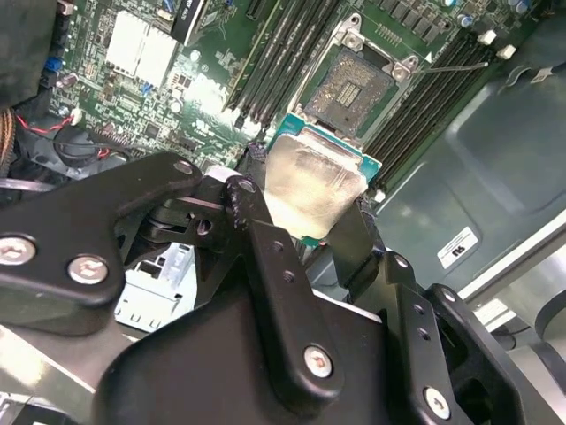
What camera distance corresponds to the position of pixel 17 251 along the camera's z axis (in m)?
0.057

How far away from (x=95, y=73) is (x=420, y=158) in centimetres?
28.7

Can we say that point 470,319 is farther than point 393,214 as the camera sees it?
No

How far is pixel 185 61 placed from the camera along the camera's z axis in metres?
0.276

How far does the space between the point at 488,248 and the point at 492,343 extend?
0.448ft

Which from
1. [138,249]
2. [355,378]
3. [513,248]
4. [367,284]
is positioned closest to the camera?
[355,378]

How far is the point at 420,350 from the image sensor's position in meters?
0.078

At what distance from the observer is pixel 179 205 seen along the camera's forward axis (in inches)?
3.94

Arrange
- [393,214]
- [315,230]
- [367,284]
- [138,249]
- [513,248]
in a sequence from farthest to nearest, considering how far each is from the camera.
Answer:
[393,214] > [513,248] > [315,230] > [367,284] > [138,249]

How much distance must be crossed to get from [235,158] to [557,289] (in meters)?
0.322

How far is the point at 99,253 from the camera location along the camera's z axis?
0.064m

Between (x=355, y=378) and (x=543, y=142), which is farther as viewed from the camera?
(x=543, y=142)

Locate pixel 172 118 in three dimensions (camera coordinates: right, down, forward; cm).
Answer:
(-9.4, -8.0, 30.3)

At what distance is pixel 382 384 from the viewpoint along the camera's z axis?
2.89 inches

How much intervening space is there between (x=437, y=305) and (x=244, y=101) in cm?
23.1

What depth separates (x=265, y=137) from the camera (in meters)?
0.310

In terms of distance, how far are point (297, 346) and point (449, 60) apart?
283 mm

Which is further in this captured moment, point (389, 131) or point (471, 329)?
point (389, 131)

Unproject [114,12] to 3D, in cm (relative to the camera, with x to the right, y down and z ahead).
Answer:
(-12.3, -14.6, 25.6)

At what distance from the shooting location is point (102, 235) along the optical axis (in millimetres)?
68

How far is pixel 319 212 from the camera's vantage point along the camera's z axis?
0.500 feet

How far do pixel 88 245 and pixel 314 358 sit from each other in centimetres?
4.6

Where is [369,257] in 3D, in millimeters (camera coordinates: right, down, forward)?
(32, 17, 126)
